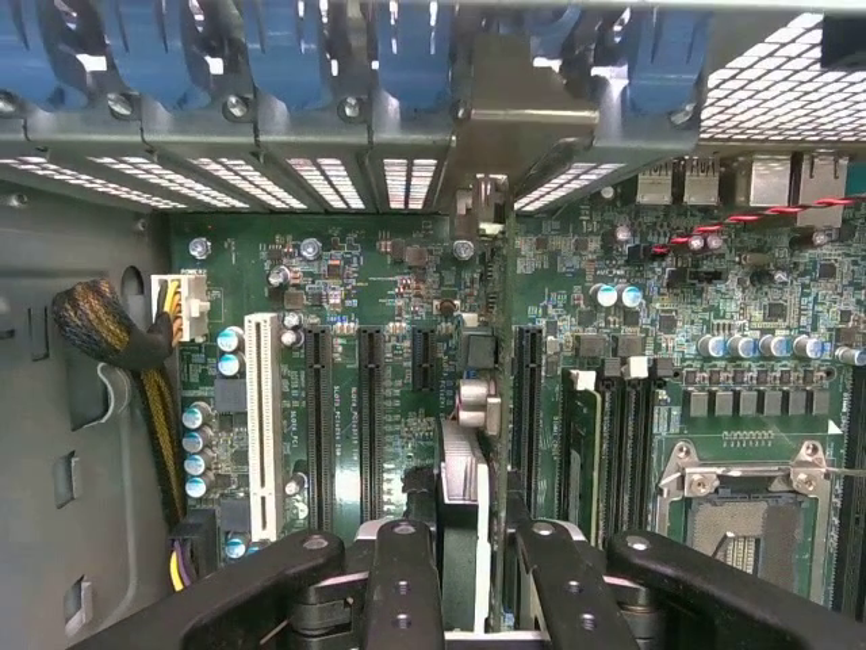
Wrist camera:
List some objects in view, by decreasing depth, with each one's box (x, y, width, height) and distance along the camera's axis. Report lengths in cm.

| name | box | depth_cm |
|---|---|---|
| green motherboard | [172, 200, 694, 404] | 21.9 |
| blue cylindrical capacitor | [759, 334, 33, 24] | 21.0 |
| blue cylindrical capacitor | [727, 334, 31, 25] | 20.9 |
| blue cylindrical capacitor | [697, 334, 28, 25] | 20.8 |
| blue cylindrical capacitor | [617, 284, 26, 25] | 20.5 |
| black expansion slot | [511, 326, 33, 190] | 20.4 |
| black expansion slot | [304, 325, 32, 206] | 20.2 |
| black expansion slot | [357, 326, 27, 195] | 20.2 |
| black expansion slot | [411, 326, 27, 65] | 20.1 |
| white PCI slot | [244, 313, 40, 229] | 19.3 |
| white power connector | [150, 274, 60, 69] | 18.6 |
| black braided power cable | [53, 279, 132, 250] | 13.6 |
| blue plastic clip | [525, 4, 57, 56] | 8.7 |
| blue plastic clip | [621, 9, 89, 106] | 8.3 |
| blue plastic clip | [373, 1, 80, 110] | 8.2 |
| blue plastic clip | [0, 0, 88, 112] | 8.1 |
| blue plastic clip | [103, 0, 109, 111] | 8.0 |
| blue plastic clip | [244, 0, 88, 111] | 8.0 |

